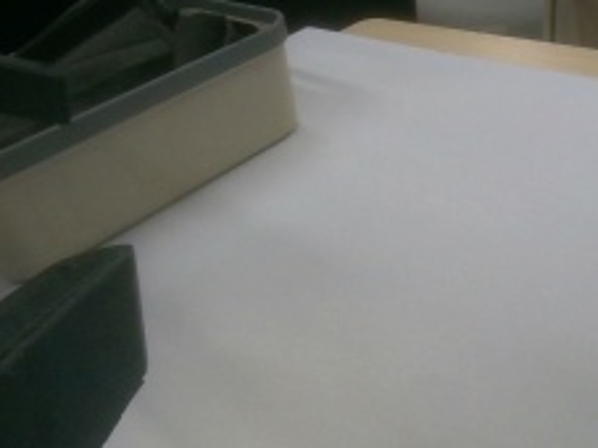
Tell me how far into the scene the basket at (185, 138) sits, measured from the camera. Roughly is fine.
41 cm
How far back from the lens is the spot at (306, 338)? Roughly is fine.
30 cm
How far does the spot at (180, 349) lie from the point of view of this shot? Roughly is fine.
31 cm
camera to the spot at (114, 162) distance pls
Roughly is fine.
39 cm
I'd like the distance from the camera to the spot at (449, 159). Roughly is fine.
39 cm
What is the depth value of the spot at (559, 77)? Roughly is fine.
45 cm
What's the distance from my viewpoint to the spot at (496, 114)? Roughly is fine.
43 cm
